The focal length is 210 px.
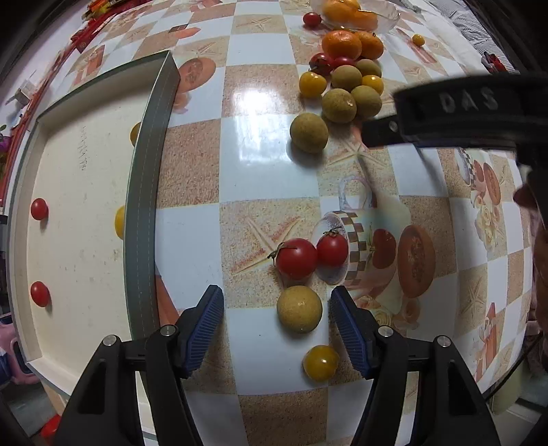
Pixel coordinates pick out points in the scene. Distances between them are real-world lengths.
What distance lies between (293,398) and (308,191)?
0.472 feet

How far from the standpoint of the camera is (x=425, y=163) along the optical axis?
0.142 metres

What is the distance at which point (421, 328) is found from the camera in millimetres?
126

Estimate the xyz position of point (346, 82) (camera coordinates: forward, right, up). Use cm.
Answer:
(12.9, 5.5, 12.0)

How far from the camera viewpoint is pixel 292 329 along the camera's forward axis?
110 mm

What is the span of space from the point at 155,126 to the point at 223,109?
53mm

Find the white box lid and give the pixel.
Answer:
(82, 219)

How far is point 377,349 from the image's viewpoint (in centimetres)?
6.7

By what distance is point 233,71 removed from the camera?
142 mm

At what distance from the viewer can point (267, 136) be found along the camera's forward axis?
13.6cm

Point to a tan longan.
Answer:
[299, 308]

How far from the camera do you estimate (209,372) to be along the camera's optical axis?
11.6 cm

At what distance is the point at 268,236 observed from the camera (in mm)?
128

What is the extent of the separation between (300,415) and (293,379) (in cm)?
3.7

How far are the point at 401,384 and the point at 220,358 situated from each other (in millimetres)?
110

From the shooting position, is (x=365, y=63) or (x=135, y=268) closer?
(x=135, y=268)

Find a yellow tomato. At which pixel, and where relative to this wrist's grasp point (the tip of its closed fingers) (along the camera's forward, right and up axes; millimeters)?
(321, 362), offset (-25, 27, -40)

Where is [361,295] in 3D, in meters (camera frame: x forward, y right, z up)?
(0.127, 0.056, -0.040)

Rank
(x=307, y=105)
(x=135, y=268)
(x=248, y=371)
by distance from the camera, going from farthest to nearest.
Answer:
(x=307, y=105) → (x=248, y=371) → (x=135, y=268)
